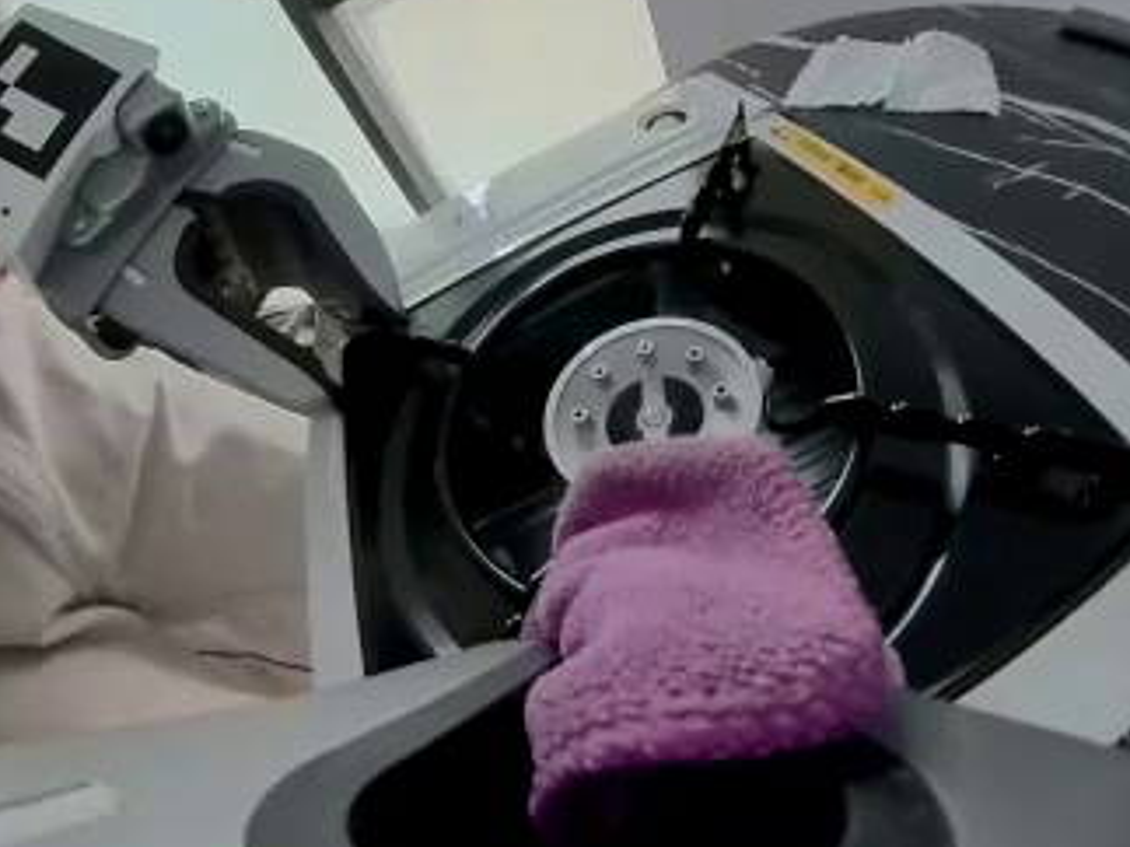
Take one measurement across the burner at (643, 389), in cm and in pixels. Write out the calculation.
Actual span ~ 6.8 cm
Edge pixels: (544, 415), (754, 362)
Span in pixels = sqrt((754 - 544)**2 + (415 - 362)**2) = 217 px
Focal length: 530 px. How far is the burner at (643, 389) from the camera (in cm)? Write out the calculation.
Depth = focal length * actual span / span in pixels = 530 * 6.8 / 217 = 16.6 cm
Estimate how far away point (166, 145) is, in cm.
15.5
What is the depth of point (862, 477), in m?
0.124
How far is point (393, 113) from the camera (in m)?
1.373
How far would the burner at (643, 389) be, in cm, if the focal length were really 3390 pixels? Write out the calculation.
Depth = focal length * actual span / span in pixels = 3390 * 6.8 / 217 = 106.2 cm
